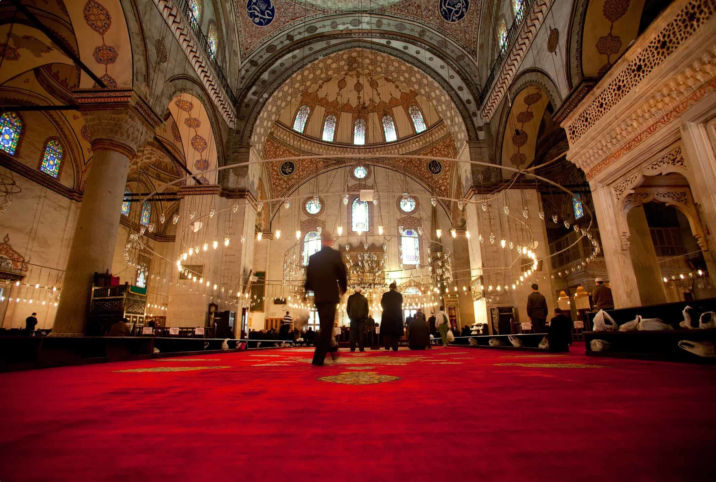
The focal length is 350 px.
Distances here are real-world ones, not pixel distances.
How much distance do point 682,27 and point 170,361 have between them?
6891 mm

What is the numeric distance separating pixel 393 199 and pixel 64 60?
44.2ft

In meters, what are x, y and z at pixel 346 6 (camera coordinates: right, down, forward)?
(-0.42, -8.69, 13.05)

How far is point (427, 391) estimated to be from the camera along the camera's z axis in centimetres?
156

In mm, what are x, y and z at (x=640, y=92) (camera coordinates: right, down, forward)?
(3541, -1859, 4402)

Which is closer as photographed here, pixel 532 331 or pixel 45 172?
pixel 532 331

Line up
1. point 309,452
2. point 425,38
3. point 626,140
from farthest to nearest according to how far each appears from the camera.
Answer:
point 425,38
point 626,140
point 309,452

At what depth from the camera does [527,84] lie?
916 centimetres

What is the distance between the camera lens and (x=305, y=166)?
17906mm

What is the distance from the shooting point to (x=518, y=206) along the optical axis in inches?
434

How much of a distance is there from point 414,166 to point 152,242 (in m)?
13.8

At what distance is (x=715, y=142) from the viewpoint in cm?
368

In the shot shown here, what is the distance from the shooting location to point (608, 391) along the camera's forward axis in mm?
1475

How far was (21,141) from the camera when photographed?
34.7 ft

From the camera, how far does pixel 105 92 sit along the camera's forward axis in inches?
261

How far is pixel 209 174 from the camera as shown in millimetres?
11430

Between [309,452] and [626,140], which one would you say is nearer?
[309,452]

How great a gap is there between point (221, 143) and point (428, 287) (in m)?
10.7

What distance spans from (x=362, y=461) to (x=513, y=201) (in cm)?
1153

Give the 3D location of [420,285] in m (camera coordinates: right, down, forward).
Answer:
(2.72, 1.96, 15.36)

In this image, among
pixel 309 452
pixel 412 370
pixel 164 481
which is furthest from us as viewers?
pixel 412 370

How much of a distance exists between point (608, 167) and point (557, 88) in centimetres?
338

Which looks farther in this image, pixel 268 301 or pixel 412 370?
pixel 268 301
